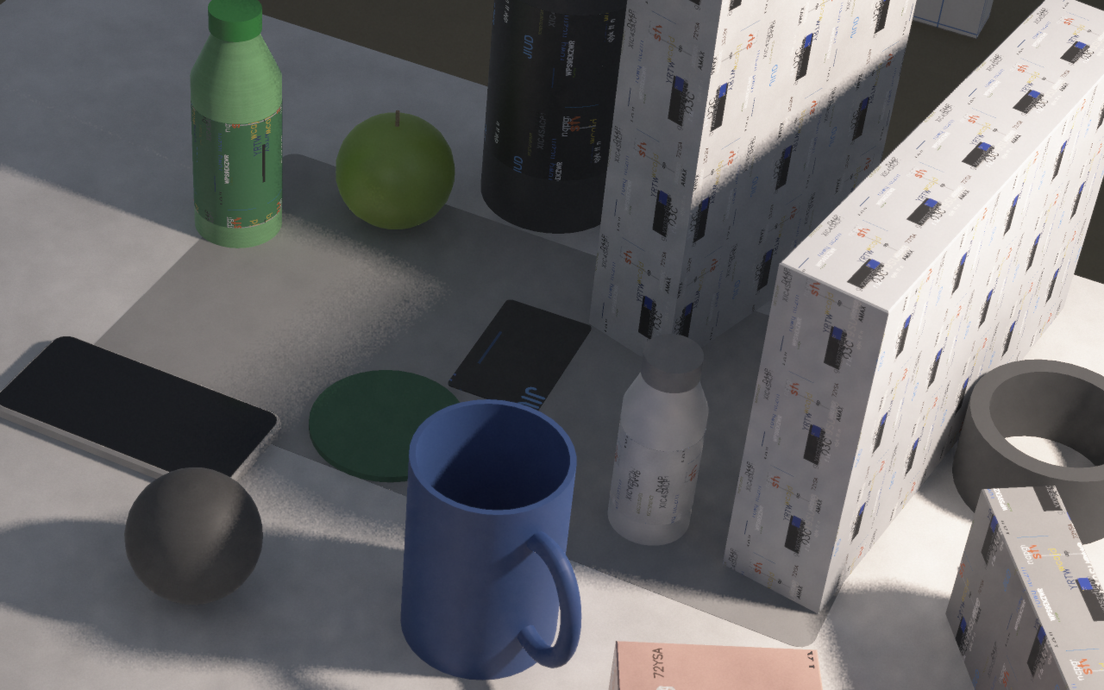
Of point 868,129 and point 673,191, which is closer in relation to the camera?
point 673,191

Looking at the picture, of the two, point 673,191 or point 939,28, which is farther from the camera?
point 939,28

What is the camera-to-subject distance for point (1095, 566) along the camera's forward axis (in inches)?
44.77

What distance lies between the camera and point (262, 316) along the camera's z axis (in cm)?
123.7

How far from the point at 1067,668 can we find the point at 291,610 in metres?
0.374

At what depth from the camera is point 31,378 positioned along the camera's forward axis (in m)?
1.169

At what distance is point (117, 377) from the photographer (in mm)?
1175

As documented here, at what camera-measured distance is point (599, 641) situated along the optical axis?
1069 millimetres

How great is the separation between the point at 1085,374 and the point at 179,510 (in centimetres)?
49.7

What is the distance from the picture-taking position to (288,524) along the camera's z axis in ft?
3.650

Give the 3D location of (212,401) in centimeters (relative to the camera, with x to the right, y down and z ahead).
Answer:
(-18.3, 3.0, 116.7)

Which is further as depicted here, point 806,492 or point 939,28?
point 939,28

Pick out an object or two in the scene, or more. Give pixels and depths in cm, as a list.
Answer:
- phone (134, 412): 115.5 cm
- bottle (660, 443): 107.6 cm

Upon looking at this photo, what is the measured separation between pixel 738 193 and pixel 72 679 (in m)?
0.439

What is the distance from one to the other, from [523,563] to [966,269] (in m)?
0.262

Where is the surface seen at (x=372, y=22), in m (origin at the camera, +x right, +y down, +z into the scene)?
(-0.238, -0.426, 2.860)

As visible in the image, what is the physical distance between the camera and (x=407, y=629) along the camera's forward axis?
3.452 ft

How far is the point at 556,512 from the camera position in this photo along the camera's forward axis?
0.991 metres
